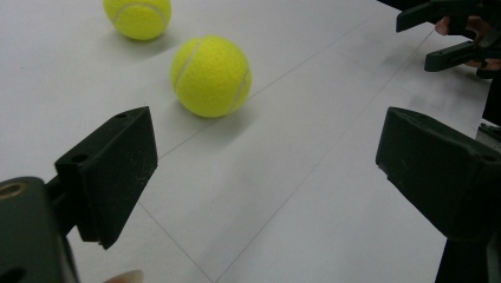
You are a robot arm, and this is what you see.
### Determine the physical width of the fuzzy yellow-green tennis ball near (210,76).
about 6.1 cm

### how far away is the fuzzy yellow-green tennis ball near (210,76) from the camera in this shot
about 18.6 cm

